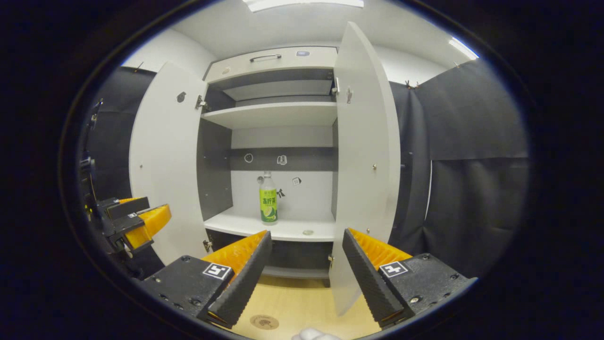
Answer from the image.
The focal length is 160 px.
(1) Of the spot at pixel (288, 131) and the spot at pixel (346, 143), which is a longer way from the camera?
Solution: the spot at pixel (288, 131)
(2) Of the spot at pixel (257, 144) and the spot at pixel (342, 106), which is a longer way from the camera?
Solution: the spot at pixel (257, 144)
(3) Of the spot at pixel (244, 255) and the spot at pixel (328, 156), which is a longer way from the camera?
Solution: the spot at pixel (328, 156)
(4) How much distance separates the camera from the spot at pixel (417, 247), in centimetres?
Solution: roughly 80.1 centimetres
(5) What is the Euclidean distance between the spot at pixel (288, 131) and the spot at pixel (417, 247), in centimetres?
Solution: roughly 134.0 centimetres
